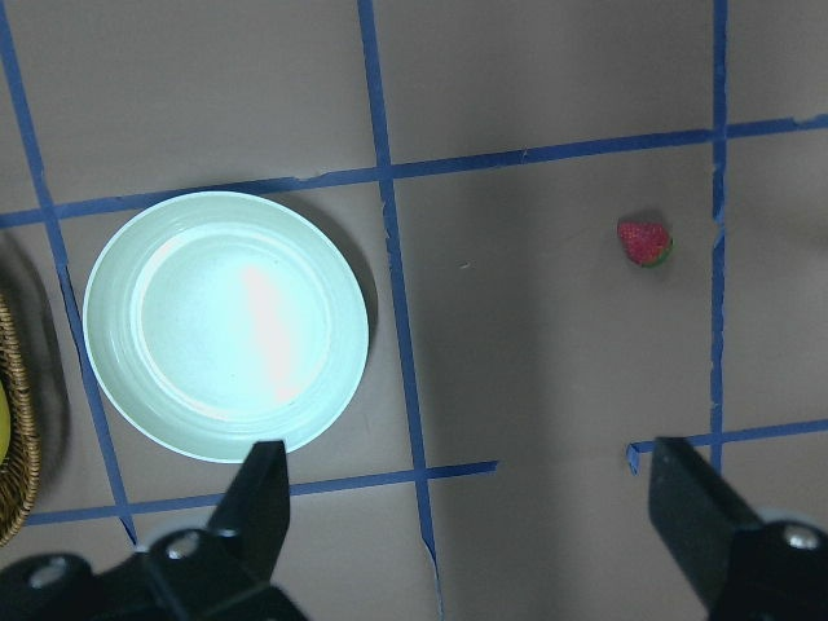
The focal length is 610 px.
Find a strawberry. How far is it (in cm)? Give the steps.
Pixel: (644, 239)
Endpoints: (644, 223), (644, 265)
Size in the image = 265 - 223 = 42 px
Physical size ≈ 3.0 cm
Distance = focal length * physical size / size in the image = 610 * 3.0 / 42 = 43.6 cm
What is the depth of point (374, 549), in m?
0.499
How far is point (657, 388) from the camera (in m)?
0.474
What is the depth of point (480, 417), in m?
0.474
